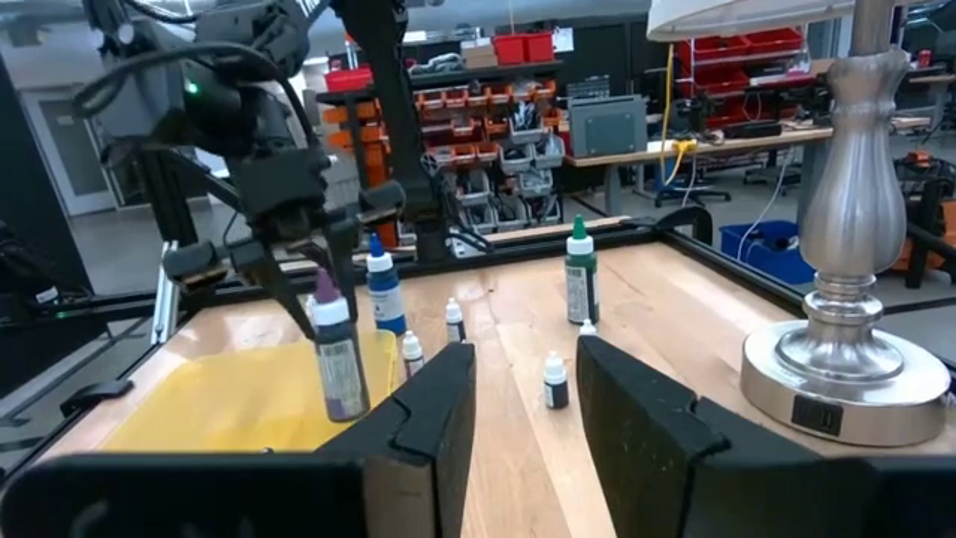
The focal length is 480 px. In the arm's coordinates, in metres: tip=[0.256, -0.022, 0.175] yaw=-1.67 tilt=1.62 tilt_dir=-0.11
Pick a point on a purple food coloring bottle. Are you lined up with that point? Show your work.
Purple food coloring bottle: pixel (342, 372)
Where the gripper would land if lowered vertically: below the image
Gap right in the image ≈ -0.131 m
Gap up in the image ≈ 0.227 m
Image right, in the arm's axes = (cos(yaw), sin(yaw)) = (cos(-1.67), sin(-1.67)) = (-0.099, -0.995)
Image up, in the arm's axes = (-sin(yaw), cos(yaw)) = (0.995, -0.099)
Move = gap right * image right + gap up * image up = -0.131 * (-0.099, -0.995) + 0.227 * (0.995, -0.099) = (0.239, 0.108) m
Target = tip + move = (0.256, -0.022) + (0.239, 0.108) = (0.495, 0.086) m
Length of the move = sqrt(0.239^2 + 0.108^2) = 0.262 m
Lined up (within 0.02 m)? 0.262 >= 0.02, so no
